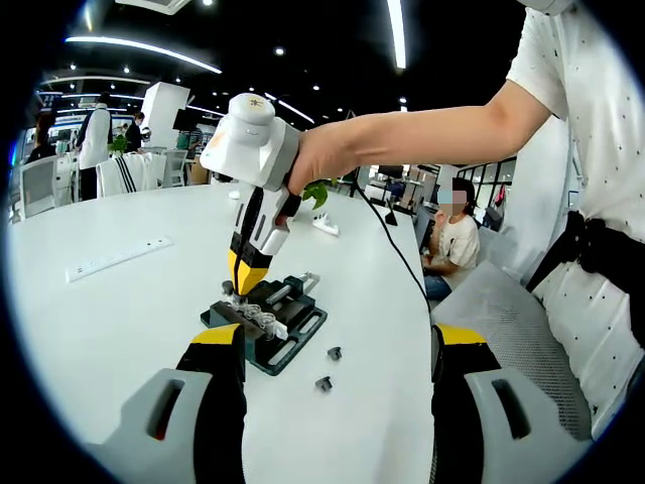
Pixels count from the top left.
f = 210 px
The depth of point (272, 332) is 8.9 inches.
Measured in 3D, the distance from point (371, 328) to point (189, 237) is 18.5 inches.
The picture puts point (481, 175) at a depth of 149.8 inches.
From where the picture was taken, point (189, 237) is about 17.8 inches away.
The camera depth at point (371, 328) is 13.0 inches.
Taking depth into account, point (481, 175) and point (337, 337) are 199.9 inches apart.
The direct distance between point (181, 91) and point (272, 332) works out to 241.3 inches.
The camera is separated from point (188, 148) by 105.6 inches.
